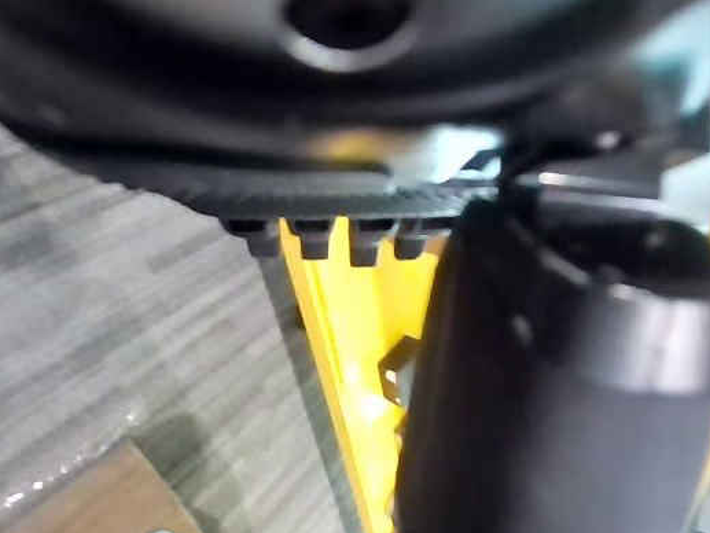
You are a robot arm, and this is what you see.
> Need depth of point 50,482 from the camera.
Its depth is about 66.2 centimeters.
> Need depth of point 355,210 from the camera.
Its depth is about 7.9 centimeters.
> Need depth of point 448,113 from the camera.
Its depth is about 4.9 centimeters.
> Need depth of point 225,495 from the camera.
Its depth is about 100.4 centimeters.
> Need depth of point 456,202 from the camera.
Its depth is about 7.7 centimeters.
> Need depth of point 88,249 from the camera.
Its depth is about 63.9 centimeters.
